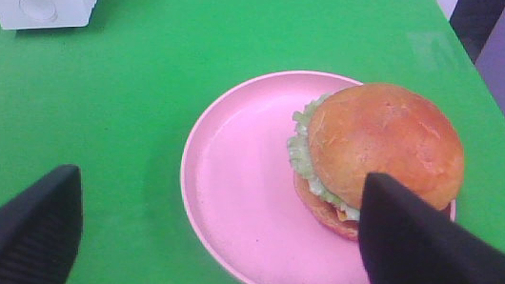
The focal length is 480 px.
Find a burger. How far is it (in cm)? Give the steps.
Location: (362, 129)
Edges: (294, 183), (452, 127)
Size in pixels = sqrt((452 - 294)**2 + (183 - 127)**2) = 168 px
Actual size ~ 12.1 cm
Distance from the camera = focal length * actual size / size in pixels = 480 * 12.1 / 168 = 34.6 cm
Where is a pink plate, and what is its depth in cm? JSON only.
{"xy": [250, 219], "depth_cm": 37.8}
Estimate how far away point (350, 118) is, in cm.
32.8
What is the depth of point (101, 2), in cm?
56.6
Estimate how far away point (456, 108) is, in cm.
45.3
